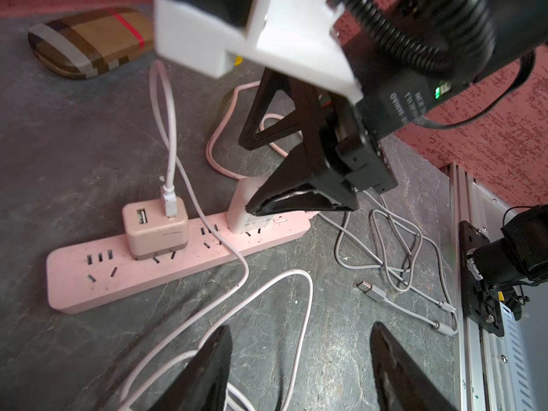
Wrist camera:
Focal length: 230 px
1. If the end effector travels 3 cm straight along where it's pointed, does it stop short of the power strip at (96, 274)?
Yes
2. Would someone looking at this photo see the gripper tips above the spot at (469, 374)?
Yes
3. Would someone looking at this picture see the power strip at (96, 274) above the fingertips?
Yes
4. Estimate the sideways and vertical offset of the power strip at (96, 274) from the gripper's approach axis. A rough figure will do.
Left 0.16 m, then down 0.04 m
